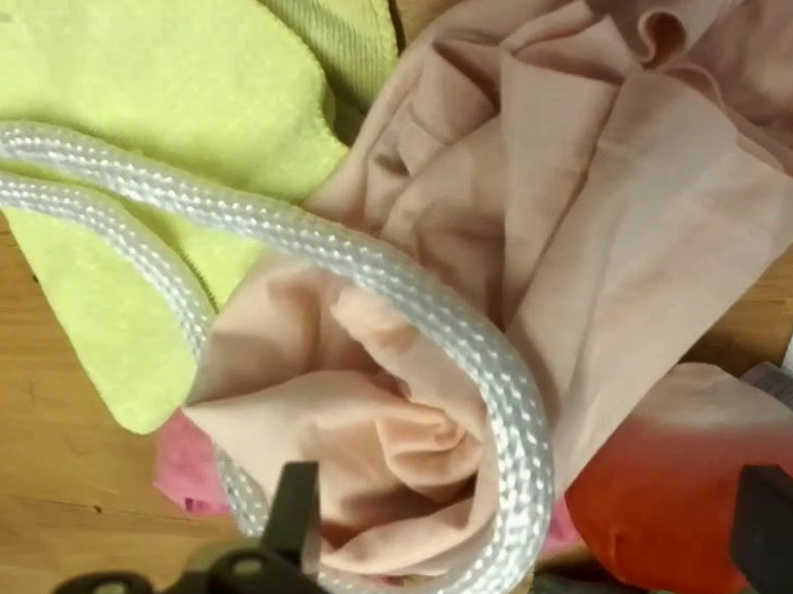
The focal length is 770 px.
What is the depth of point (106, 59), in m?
0.245
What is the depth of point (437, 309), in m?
0.194
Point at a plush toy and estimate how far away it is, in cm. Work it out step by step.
Location: (686, 476)
Endpoints: (619, 579), (776, 401)
Span in the image = √((776 − 619)² + (579 − 401)²) = 237 px
Real span ≈ 7.8 cm
Distance from the camera = focal length × real span ÷ span in the image = 770 × 7.8 ÷ 237 = 25.3 cm
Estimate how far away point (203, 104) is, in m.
0.244
